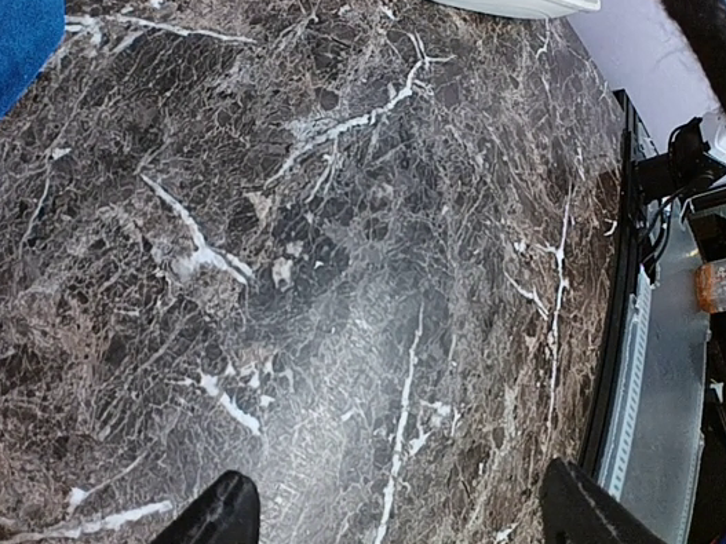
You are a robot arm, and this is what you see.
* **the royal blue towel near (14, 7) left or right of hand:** Left
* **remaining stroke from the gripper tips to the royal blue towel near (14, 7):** 3.6 in
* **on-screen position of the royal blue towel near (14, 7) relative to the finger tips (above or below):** Above
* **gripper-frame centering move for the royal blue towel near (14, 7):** 6.0 in to the left; 4.7 in up
